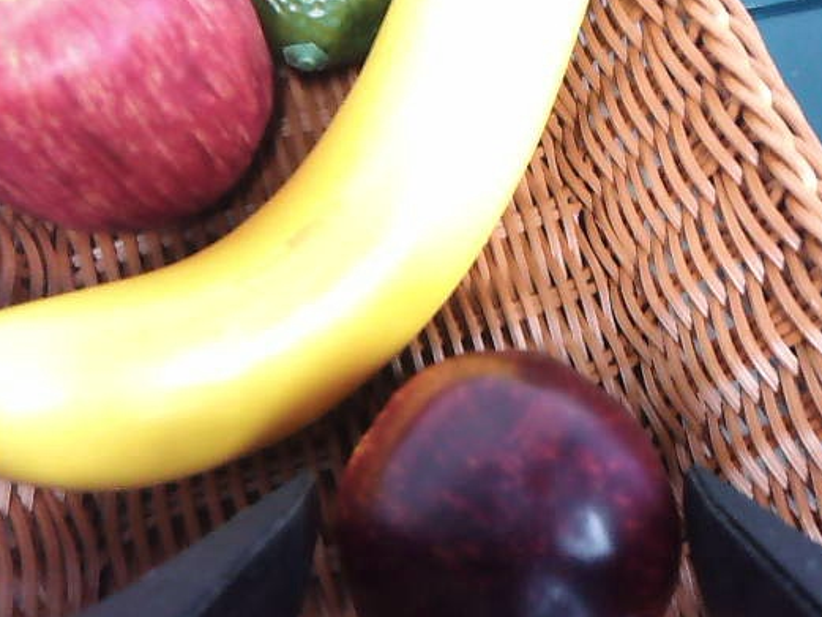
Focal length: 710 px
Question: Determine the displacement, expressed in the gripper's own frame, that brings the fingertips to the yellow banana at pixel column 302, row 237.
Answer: 3.9 cm to the left; 3.8 cm up; 2.7 cm forward

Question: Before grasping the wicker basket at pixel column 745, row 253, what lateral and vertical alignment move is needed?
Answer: 5.0 cm to the right; 3.0 cm up

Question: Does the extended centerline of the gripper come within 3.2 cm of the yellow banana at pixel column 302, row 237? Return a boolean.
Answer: False

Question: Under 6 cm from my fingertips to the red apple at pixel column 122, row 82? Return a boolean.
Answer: False

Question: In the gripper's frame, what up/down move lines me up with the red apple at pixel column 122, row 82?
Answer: 6.5 cm up

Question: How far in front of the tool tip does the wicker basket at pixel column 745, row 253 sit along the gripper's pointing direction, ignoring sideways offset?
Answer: 4.3 cm

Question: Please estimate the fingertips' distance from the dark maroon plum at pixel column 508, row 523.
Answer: 1.9 cm

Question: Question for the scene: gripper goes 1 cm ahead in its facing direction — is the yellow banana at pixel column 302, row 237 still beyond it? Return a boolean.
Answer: True

